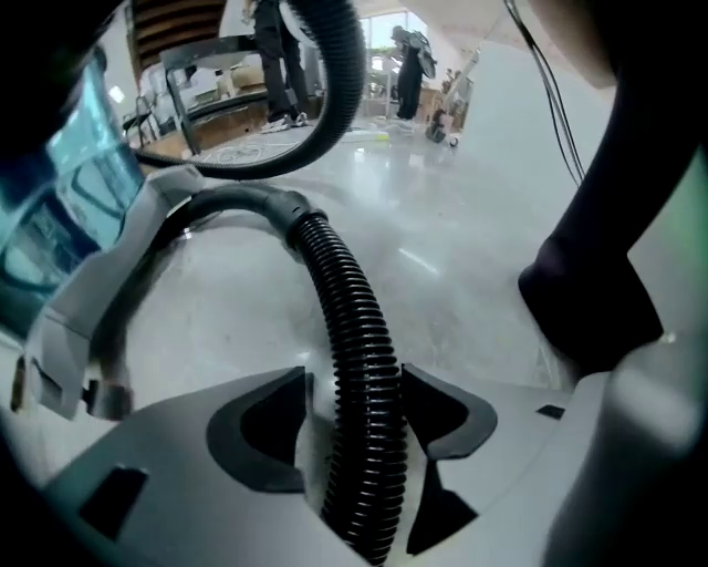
If you measured from the camera, would the spot at pixel (419, 271) or the spot at pixel (464, 339) be closer?
Answer:
the spot at pixel (464, 339)
So which is further, the spot at pixel (437, 350) or the spot at pixel (437, 241)?
Answer:
the spot at pixel (437, 241)
I want the one farther from the camera, the spot at pixel (287, 296) or the spot at pixel (259, 361).
Answer:
the spot at pixel (287, 296)
From the camera, how far is the spot at pixel (408, 186) in inches?
Answer:
12.3 inches
dist the spot at pixel (408, 186) to the spot at pixel (437, 241) in inches?
Answer:
7.1 inches
